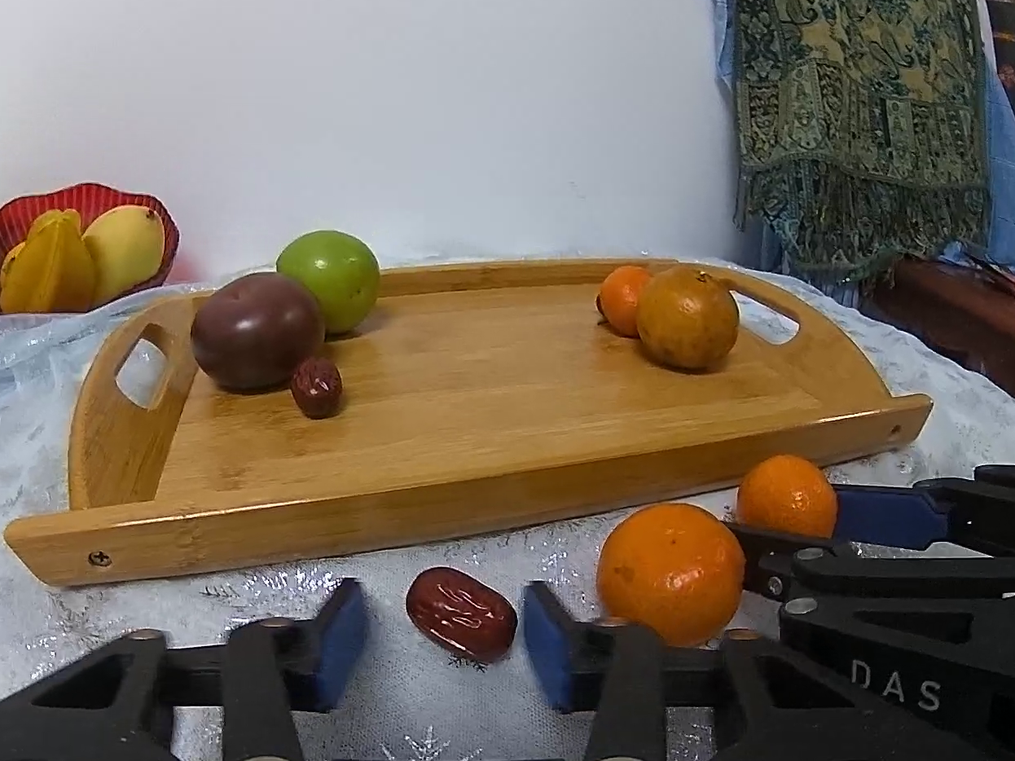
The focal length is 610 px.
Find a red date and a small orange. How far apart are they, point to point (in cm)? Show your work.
Red date: pixel (457, 610), depth ≈ 15.4 cm
Small orange: pixel (670, 574), depth ≈ 14.8 cm
Difference across the image ≈ 5.6 cm
Depth difference = 15.4 - 14.8 = 0.6 cm
Total distance = √(difference across the image² + depth difference²) = √(5.6² + 0.6²) = 5.6 cm
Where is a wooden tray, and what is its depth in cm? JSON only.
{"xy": [493, 408], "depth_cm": 25.7}
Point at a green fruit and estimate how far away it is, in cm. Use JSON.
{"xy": [335, 264], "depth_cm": 30.7}
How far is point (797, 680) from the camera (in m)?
0.08
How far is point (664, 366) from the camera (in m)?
0.29
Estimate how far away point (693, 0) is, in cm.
58.8
